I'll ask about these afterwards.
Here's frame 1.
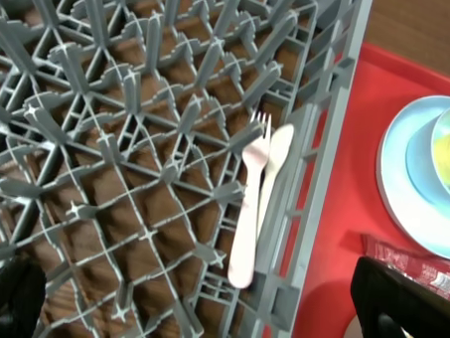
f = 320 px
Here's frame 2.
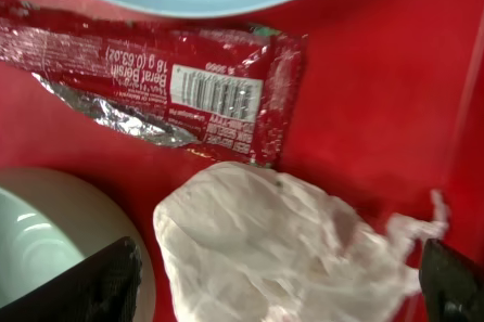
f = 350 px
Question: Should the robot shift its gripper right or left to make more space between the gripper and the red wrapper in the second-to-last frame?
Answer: left

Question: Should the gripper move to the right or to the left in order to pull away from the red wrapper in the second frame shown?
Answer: right

